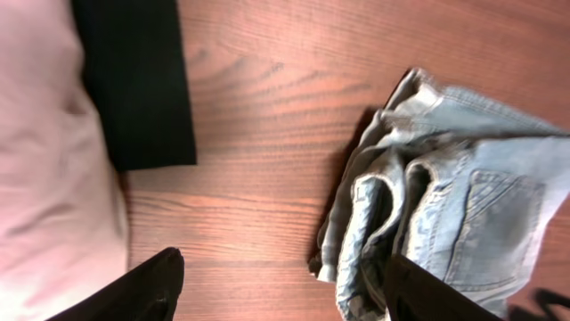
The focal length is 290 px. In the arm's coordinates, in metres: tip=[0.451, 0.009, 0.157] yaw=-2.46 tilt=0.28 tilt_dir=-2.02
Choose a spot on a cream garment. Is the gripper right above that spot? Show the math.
Cream garment: at (62, 209)
Spot straight below the gripper: (235, 137)
Gap right in the image: about -0.124 m
Gap up in the image: about -0.035 m
Image right, in the arm's axes = (cos(yaw), sin(yaw)) = (cos(-2.46), sin(-2.46)) = (-0.777, -0.630)
Image up, in the arm's axes = (-sin(yaw), cos(yaw)) = (0.630, -0.777)
Move = gap right * image right + gap up * image up = -0.124 * (-0.777, -0.630) + (-0.035) * (0.630, -0.777) = (0.074, 0.105) m
Goal = tip + move = (0.451, 0.009) + (0.074, 0.105) = (0.525, 0.114) m
Distance to move = sqrt(0.074^2 + 0.105^2) = 0.128 m
Lined up (within 0.02 m)? 0.128 >= 0.02, so no
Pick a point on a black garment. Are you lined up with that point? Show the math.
Black garment: at (135, 81)
Spot straight below the gripper: (235, 137)
Gap right in the image: about -0.071 m
Gap up in the image: about 0.047 m
Image right, in the arm's axes = (cos(yaw), sin(yaw)) = (cos(-2.46), sin(-2.46)) = (-0.777, -0.630)
Image up, in the arm's axes = (-sin(yaw), cos(yaw)) = (0.630, -0.777)
Move = gap right * image right + gap up * image up = -0.071 * (-0.777, -0.630) + 0.047 * (0.630, -0.777) = (0.085, 0.008) m
Goal = tip + move = (0.451, 0.009) + (0.085, 0.008) = (0.536, 0.017) m
Distance to move = sqrt(0.085^2 + 0.008^2) = 0.085 m
Lined up (within 0.02 m)? 0.085 >= 0.02, so no
